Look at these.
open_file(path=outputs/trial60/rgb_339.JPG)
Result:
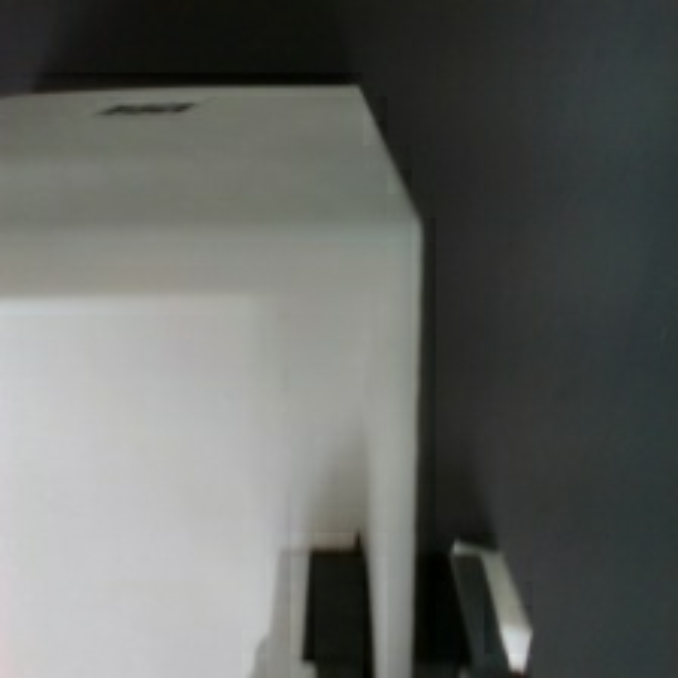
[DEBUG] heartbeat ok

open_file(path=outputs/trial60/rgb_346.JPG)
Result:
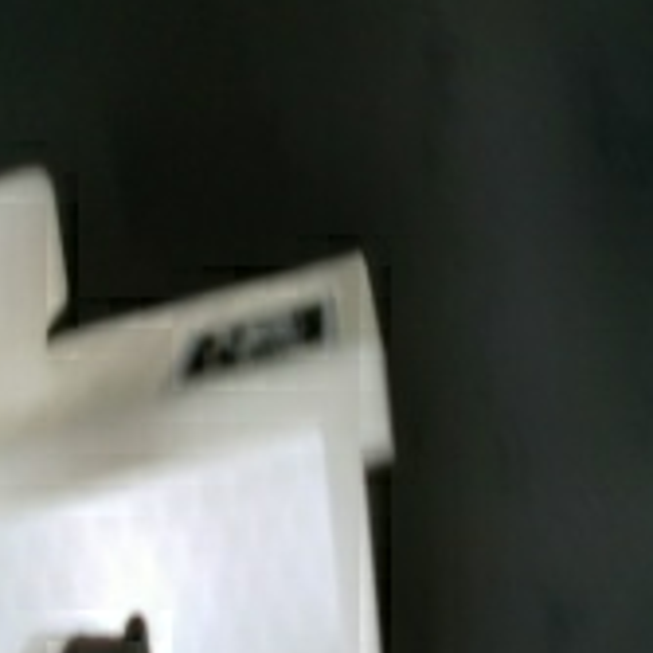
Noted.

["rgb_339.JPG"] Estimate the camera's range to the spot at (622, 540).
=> 209 mm.
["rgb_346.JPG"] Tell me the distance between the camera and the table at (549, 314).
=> 119 mm.
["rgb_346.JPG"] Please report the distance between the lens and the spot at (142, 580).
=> 123 mm.
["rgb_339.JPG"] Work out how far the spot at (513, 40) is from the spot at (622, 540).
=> 131 mm.
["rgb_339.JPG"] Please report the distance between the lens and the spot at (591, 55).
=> 172 mm.
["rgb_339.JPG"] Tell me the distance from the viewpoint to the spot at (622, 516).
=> 207 mm.
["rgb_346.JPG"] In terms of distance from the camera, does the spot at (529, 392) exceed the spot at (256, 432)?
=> Yes.
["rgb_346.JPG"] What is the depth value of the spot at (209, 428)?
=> 78 mm.
